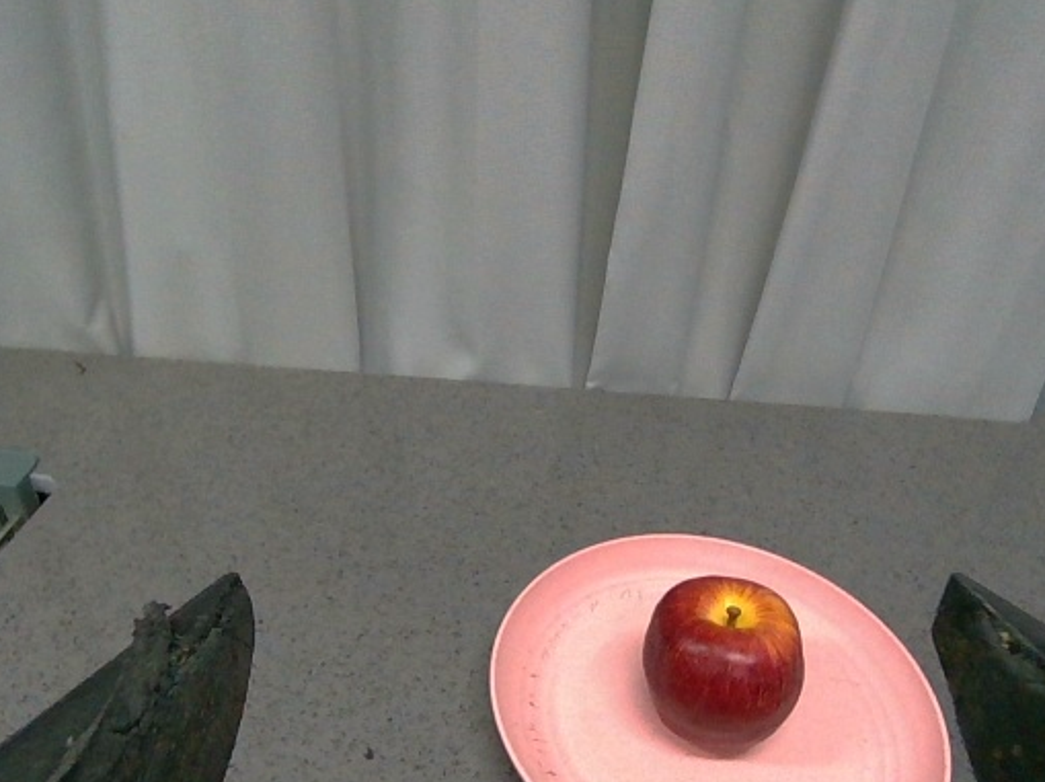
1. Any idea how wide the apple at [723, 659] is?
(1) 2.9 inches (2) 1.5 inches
(1) 2.9 inches
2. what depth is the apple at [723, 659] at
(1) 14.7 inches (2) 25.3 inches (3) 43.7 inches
(1) 14.7 inches
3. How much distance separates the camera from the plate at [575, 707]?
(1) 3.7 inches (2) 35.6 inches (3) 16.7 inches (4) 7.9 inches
(3) 16.7 inches
